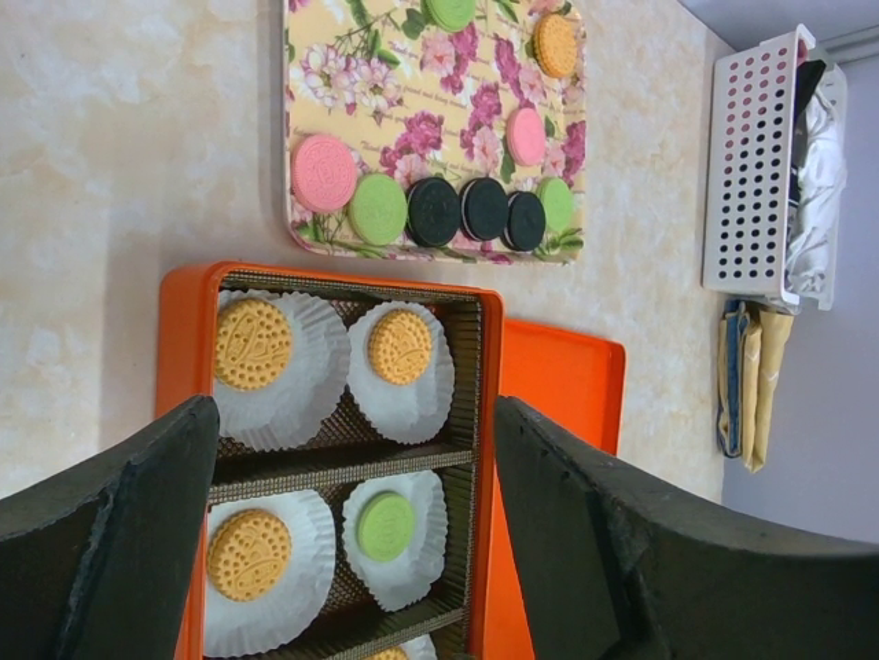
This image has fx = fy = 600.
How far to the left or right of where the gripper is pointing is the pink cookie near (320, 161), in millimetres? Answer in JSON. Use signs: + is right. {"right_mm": -20}
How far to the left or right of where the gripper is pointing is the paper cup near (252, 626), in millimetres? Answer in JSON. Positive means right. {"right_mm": -56}
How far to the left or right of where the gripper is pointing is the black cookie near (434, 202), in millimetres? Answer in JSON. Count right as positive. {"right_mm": 53}
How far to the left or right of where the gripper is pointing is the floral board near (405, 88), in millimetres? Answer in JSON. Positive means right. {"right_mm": 34}
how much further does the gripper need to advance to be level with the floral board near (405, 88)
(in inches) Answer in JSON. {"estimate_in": 11.5}
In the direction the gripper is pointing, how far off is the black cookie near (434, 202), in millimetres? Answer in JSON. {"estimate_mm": 238}
